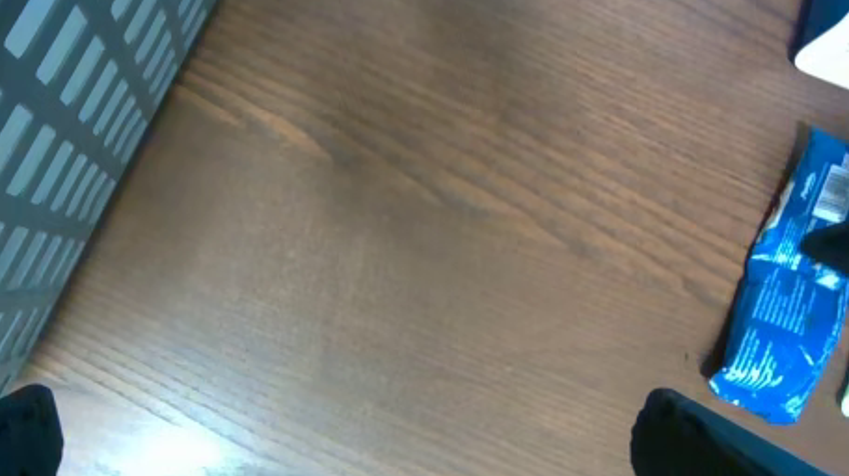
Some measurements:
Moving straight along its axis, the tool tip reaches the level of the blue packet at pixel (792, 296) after 24 cm.
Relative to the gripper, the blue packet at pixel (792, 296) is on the right.
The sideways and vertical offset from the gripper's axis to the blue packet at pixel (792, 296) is 28 cm to the right and 14 cm down.
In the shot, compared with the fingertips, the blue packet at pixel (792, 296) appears higher.
